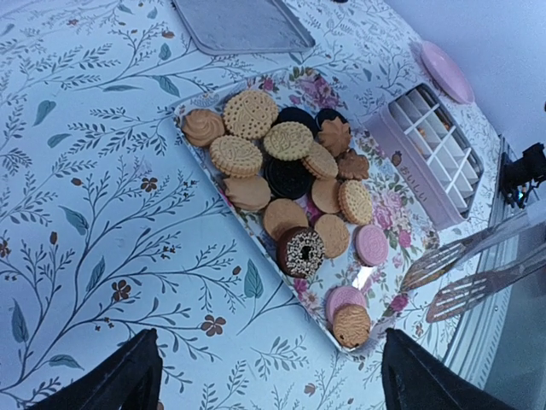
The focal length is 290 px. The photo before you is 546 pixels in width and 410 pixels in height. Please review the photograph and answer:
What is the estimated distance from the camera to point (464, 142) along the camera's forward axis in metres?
0.41

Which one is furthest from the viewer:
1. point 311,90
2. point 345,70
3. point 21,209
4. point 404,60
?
point 404,60

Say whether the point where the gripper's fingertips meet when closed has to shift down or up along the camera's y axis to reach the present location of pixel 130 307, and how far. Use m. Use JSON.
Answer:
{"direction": "down", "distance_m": 0.027}

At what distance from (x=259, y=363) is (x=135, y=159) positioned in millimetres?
201

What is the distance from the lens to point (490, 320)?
0.35m

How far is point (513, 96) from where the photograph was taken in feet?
1.99

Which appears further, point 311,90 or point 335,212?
point 311,90

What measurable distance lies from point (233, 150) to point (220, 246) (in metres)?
0.08

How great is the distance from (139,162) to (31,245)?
11.6cm

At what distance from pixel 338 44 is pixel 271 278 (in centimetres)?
40.2

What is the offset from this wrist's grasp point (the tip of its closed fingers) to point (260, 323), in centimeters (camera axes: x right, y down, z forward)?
(-0.8, 4.8, 13.1)

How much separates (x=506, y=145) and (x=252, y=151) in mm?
855

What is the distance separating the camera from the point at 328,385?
22.4cm

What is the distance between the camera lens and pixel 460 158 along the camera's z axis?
0.38m

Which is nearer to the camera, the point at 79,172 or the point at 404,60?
the point at 79,172

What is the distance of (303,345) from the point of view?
0.758ft

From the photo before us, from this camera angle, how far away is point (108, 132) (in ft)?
0.75

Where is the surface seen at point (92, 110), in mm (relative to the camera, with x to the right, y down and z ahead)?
(-167, -85, 230)

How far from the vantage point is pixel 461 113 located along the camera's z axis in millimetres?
574

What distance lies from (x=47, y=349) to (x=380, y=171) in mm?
388

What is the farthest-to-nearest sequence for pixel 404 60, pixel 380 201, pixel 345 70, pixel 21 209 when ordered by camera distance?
pixel 404 60, pixel 345 70, pixel 380 201, pixel 21 209

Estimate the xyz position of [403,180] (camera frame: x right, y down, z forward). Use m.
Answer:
(0.169, -0.026, 0.341)

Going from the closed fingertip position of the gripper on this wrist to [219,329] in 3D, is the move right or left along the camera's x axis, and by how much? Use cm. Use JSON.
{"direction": "left", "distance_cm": 4.0}

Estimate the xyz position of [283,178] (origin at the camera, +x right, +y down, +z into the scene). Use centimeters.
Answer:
(1.2, -2.0, 26.6)

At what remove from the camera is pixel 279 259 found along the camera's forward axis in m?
0.23

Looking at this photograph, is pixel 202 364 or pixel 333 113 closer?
pixel 202 364

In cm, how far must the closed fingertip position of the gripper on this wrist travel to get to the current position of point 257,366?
14.2
